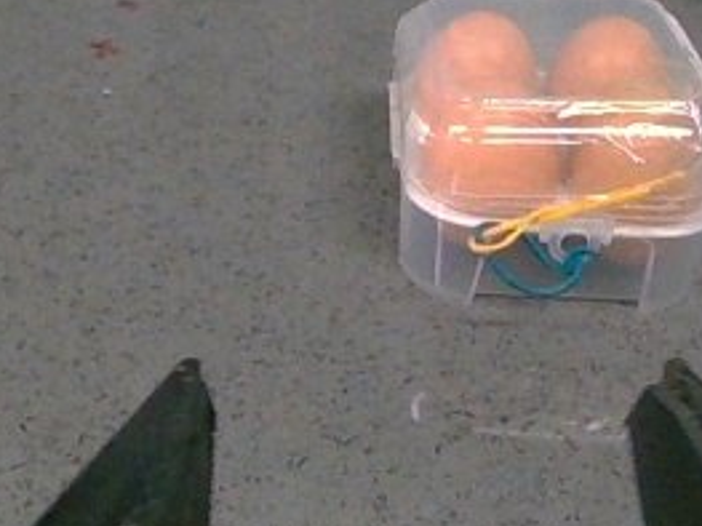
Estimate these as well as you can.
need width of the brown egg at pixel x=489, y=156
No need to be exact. I'd put it at 4 centimeters.
